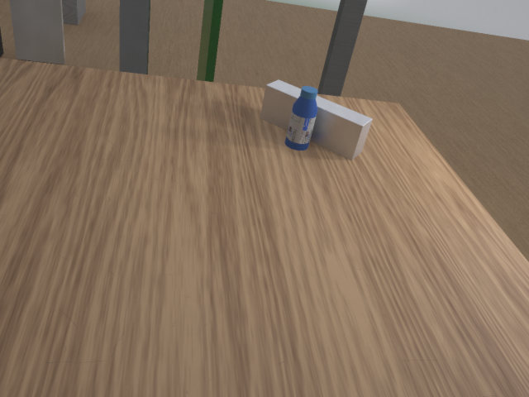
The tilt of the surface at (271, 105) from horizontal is 90°.
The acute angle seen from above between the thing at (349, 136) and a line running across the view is 34°.
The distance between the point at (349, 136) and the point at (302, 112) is 10 cm.
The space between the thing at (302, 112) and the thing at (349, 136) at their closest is 1 cm.
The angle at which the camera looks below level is 34°.
